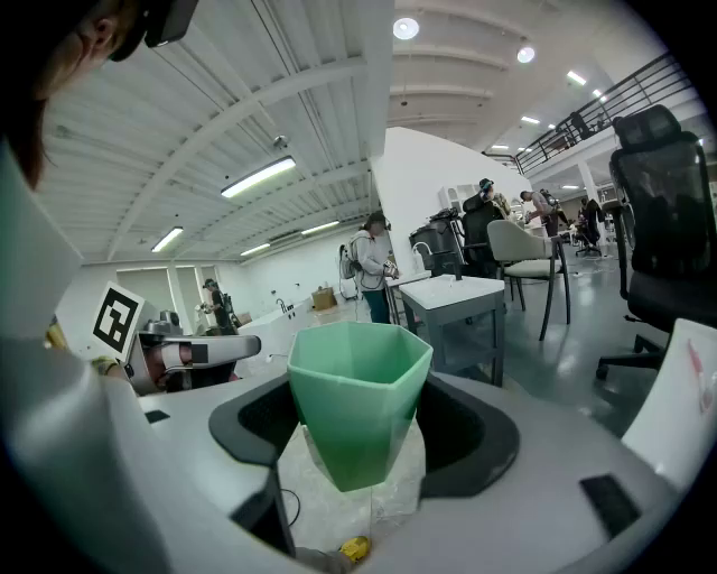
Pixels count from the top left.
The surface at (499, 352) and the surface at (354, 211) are 15.9 feet apart.
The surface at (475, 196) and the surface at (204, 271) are 23.4 feet apart.
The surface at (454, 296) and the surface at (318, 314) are 15.1 feet apart.
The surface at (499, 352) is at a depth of 2.2 feet.
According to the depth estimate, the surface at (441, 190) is 9.5 feet from the camera.
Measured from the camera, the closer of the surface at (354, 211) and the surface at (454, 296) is the surface at (454, 296).
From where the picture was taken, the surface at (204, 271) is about 14.9 feet away.
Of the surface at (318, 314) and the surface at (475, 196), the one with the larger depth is the surface at (318, 314).
